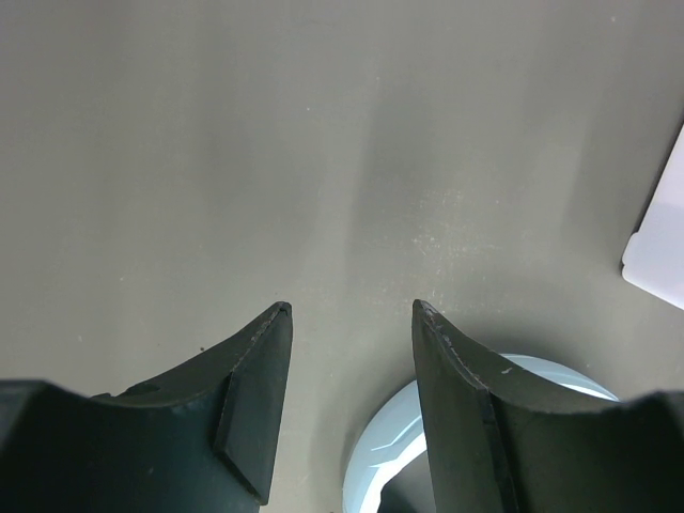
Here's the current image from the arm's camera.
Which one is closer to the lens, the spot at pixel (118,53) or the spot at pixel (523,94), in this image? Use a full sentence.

Comparing the spot at pixel (118,53) with the spot at pixel (523,94), the nearer to the camera is the spot at pixel (118,53).

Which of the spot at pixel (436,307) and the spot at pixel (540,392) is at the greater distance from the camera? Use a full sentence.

Of the pair the spot at pixel (436,307) and the spot at pixel (540,392), the one farther out is the spot at pixel (436,307).

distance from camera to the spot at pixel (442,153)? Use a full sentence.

The distance from the camera to the spot at pixel (442,153) comes out to 8.4 in.

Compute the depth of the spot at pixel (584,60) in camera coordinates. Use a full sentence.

Judging by eye, the spot at pixel (584,60) is 8.2 in from the camera.

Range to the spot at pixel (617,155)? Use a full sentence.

The spot at pixel (617,155) lies at roughly 8.8 in from the camera.

